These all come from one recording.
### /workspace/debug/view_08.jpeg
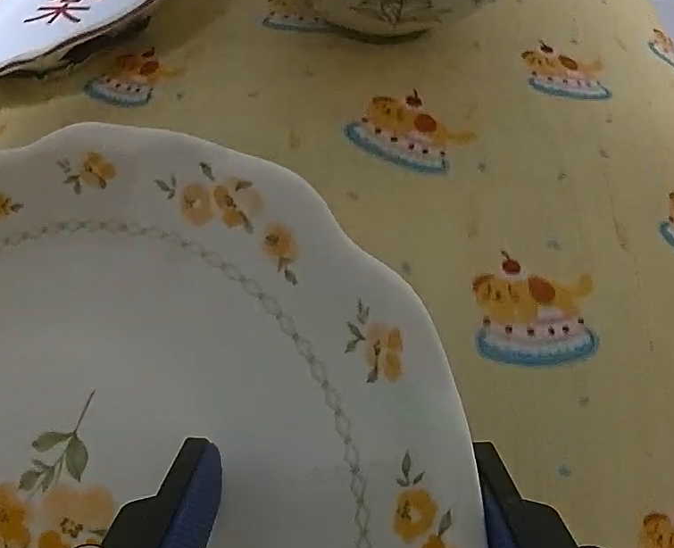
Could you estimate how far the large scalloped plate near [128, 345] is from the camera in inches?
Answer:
5.5 inches
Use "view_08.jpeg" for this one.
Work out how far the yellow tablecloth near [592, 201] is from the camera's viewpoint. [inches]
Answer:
6.8 inches
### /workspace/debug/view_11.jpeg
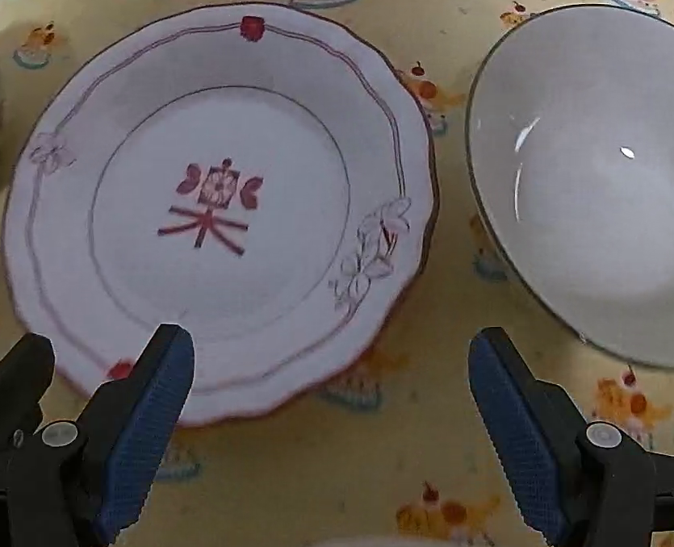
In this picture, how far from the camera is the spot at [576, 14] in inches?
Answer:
5.5 inches
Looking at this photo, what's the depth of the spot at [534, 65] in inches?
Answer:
5.7 inches
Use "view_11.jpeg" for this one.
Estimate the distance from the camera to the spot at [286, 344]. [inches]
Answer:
6.6 inches
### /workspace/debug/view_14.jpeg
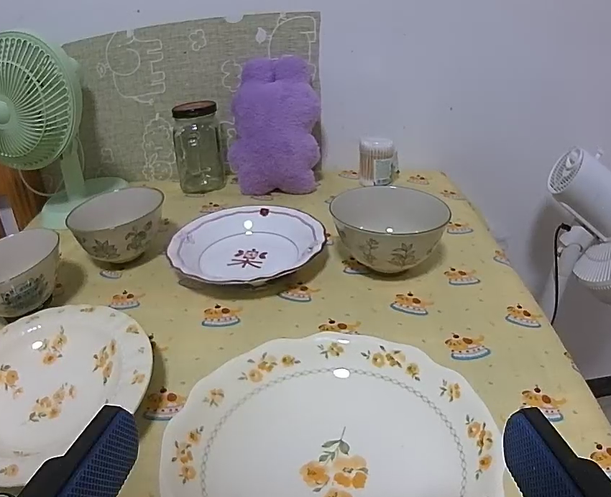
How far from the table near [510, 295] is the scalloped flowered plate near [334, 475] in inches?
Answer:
11.1 inches
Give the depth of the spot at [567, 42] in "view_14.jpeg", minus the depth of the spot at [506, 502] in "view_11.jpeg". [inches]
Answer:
18.9 inches
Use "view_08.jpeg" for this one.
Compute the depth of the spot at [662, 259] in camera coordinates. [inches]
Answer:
6.4 inches
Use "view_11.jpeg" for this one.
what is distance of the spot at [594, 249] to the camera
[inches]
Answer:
7.4 inches
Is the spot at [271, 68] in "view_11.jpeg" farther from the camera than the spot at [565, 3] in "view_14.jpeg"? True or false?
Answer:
false
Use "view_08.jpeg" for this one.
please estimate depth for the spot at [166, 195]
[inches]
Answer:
5.5 inches
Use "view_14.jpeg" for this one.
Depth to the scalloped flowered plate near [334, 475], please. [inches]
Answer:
10.1 inches
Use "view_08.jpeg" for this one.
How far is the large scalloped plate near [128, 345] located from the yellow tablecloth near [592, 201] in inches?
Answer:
6.1 inches
